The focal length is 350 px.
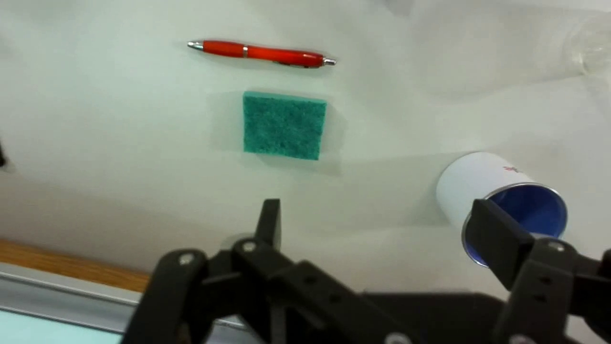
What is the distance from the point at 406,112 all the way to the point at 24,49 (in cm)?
37.0

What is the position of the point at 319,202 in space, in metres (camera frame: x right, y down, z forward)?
(0.013, 0.034, 0.406)

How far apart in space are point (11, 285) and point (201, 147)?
20.8 cm

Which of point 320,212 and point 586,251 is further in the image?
point 586,251

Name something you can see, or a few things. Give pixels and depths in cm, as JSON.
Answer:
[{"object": "mug", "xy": [482, 177], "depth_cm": 34.1}]

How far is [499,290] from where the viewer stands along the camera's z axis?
0.48m

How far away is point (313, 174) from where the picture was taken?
0.39 m

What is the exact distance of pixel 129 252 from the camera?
1.398 feet

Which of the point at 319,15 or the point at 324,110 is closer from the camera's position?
the point at 319,15

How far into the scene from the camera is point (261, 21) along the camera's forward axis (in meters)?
0.32

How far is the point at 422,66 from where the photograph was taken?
0.34 metres

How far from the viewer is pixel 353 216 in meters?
0.42

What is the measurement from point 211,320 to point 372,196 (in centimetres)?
30.9

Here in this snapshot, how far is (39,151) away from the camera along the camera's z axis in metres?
0.37

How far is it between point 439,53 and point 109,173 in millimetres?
365

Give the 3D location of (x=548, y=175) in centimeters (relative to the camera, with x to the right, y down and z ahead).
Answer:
(27.5, 0.2, 40.1)

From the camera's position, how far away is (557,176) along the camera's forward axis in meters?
0.40

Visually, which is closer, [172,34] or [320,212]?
[172,34]
